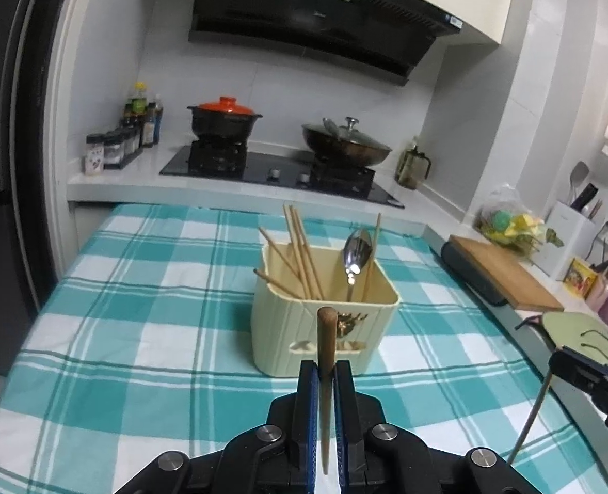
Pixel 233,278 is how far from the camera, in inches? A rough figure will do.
22 inches.
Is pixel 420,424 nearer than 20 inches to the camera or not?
Yes.
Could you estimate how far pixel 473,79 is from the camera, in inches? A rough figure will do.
40 inches.
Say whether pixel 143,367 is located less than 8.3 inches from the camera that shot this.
No.
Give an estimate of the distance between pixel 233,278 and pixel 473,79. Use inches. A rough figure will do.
46 inches.
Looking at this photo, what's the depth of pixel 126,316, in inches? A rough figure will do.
16 inches.
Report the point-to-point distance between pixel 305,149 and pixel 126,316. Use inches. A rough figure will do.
43 inches.
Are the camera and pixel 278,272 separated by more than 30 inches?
No.
